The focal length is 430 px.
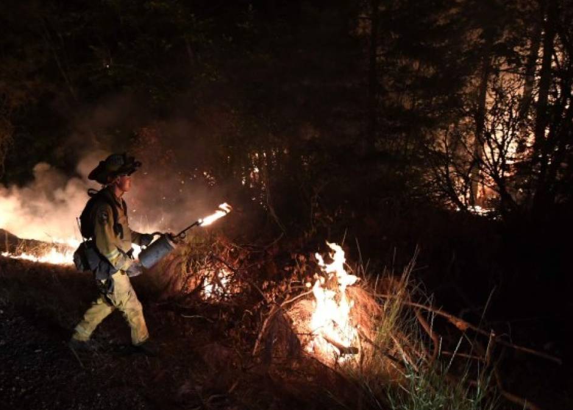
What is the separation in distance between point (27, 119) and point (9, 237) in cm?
790

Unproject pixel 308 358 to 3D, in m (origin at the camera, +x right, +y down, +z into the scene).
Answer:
(0.24, 1.68, 4.73)

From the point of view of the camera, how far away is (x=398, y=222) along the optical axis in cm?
843

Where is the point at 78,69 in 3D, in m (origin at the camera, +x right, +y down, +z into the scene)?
(-6.75, -4.41, 14.06)

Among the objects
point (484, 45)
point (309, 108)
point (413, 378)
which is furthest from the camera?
point (484, 45)

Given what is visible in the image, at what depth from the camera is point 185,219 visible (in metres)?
10.1

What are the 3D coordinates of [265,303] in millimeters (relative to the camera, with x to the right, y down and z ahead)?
(-274, 1278, 5645)

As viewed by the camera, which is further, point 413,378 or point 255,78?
point 255,78

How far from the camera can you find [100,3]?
12781mm

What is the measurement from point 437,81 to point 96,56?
10.3 meters

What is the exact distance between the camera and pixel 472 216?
8.69 m

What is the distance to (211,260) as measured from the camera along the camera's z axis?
6277 mm

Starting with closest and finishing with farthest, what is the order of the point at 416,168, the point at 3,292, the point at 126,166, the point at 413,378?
the point at 413,378 → the point at 126,166 → the point at 3,292 → the point at 416,168

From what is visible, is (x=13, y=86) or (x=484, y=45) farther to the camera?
(x=484, y=45)

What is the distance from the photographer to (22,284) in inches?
216

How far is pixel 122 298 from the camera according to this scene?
4301mm

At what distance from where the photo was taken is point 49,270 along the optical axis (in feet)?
20.1

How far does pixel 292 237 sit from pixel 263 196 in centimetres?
175

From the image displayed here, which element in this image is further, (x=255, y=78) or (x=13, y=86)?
(x=13, y=86)

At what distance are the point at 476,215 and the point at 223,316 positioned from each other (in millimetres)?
5892

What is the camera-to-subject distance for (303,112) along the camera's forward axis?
421 inches

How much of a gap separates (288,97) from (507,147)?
513 cm

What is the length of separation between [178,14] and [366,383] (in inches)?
396
